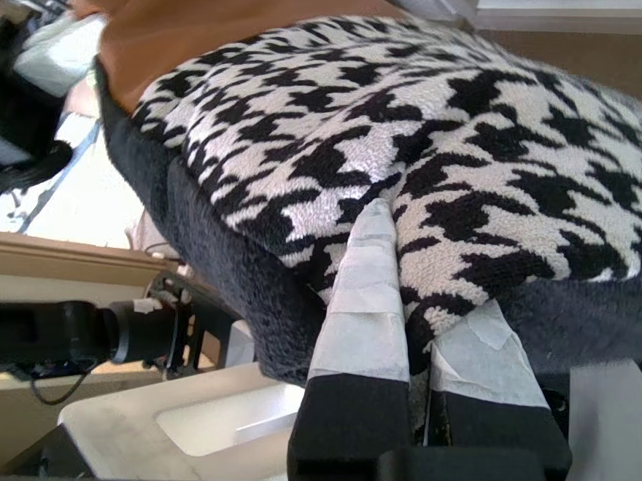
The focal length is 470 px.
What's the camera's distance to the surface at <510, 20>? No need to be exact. 89 cm
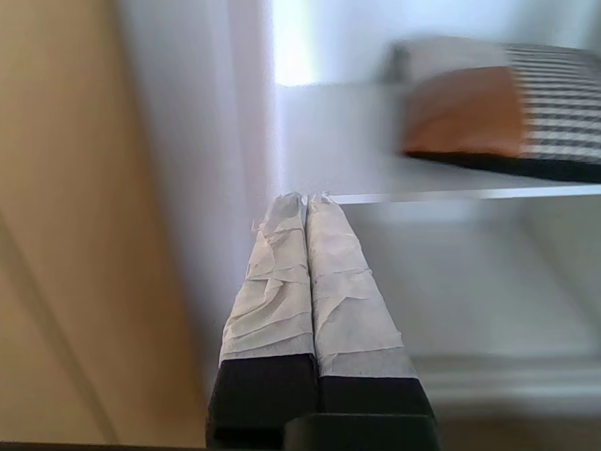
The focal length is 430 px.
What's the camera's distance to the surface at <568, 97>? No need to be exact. 72 cm
